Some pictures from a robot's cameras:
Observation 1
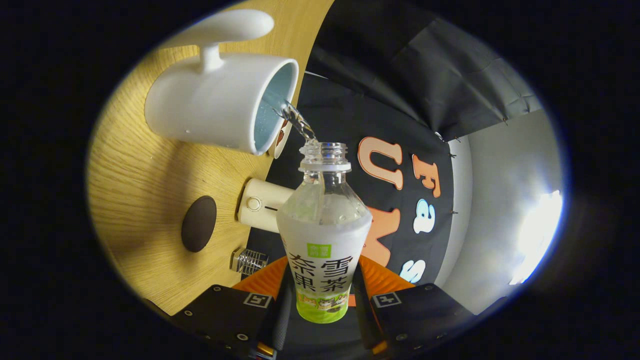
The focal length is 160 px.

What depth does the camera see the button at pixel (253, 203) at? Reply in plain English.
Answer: The button at pixel (253, 203) appears at a camera distance of 30.0 cm.
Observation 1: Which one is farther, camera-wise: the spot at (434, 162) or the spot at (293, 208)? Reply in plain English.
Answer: Of the spot at (434, 162) and the spot at (293, 208), the more distant from the viewpoint is the spot at (434, 162).
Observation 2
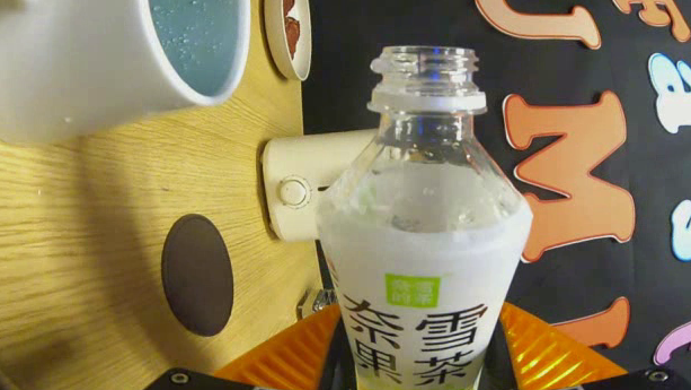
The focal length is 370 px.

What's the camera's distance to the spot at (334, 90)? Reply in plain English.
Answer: Relative to the camera, the spot at (334, 90) sits at a depth of 59.6 cm.
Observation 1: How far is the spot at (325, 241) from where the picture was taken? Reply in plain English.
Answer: The estimated depth of the spot at (325, 241) from the camera is 7.9 cm.
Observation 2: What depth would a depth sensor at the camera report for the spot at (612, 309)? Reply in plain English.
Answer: Along the camera's viewing axis, the spot at (612, 309) is 57.7 cm out.
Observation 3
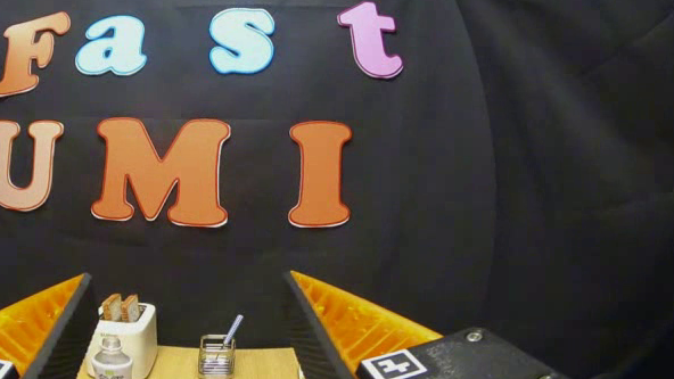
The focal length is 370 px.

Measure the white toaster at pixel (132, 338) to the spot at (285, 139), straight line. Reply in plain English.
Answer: The segment joining the white toaster at pixel (132, 338) and the spot at (285, 139) has a length of 59.4 cm.
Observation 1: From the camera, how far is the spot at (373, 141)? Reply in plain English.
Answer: Measured from the camera, the spot at (373, 141) is 71.2 cm away.
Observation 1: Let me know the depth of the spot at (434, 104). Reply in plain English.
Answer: The z-distance from the camera to the spot at (434, 104) is 66.3 cm.
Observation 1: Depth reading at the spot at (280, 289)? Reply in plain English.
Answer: The range from the camera to the spot at (280, 289) is 8.2 cm.
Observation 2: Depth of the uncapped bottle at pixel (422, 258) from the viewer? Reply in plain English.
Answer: Measured from the camera, the uncapped bottle at pixel (422, 258) is 8.1 cm away.
